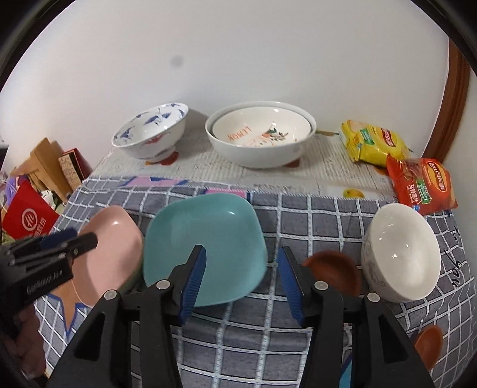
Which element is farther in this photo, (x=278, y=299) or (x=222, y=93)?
(x=222, y=93)

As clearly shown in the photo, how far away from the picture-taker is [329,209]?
0.241 metres

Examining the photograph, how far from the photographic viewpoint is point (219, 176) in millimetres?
312

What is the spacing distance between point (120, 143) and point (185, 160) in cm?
16.3

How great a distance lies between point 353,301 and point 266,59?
0.416 metres

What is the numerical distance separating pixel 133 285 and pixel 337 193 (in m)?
0.315

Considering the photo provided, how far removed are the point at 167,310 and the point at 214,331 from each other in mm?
120

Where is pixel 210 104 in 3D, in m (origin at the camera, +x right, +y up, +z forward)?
(-0.076, 0.235, 0.390)

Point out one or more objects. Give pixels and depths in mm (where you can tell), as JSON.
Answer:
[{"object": "small white bowl", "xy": [400, 254]}, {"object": "blue-patterned bowl", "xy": [151, 131]}, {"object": "teal plate", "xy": [205, 238], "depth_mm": 236}, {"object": "pink plate", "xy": [113, 247], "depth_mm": 221}, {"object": "brown saucer", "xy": [333, 268], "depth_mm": 175}]

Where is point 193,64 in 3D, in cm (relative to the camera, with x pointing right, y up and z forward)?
(-10.8, 31.2, 31.3)

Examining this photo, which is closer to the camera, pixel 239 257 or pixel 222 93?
pixel 239 257

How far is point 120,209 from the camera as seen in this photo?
0.232 metres

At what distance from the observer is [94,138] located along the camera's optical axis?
476 mm

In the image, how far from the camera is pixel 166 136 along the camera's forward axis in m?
0.303

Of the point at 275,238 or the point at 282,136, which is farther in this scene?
the point at 282,136

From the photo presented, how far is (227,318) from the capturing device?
164 mm

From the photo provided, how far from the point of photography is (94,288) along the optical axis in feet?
0.611

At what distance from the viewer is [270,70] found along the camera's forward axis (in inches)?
12.39
